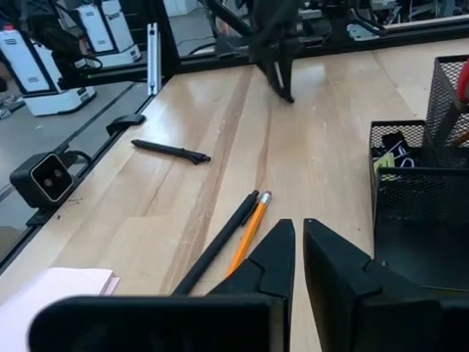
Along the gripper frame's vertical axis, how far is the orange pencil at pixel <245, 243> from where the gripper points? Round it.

Down: 9 centimeters.

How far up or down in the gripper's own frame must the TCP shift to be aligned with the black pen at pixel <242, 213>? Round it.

Down: 8 centimeters.

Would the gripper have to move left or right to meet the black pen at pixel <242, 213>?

Left.

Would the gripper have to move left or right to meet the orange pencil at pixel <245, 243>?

Left.

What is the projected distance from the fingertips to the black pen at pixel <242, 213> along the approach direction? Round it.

17 centimeters.

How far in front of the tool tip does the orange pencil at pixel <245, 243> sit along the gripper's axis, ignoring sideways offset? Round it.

13 centimeters.

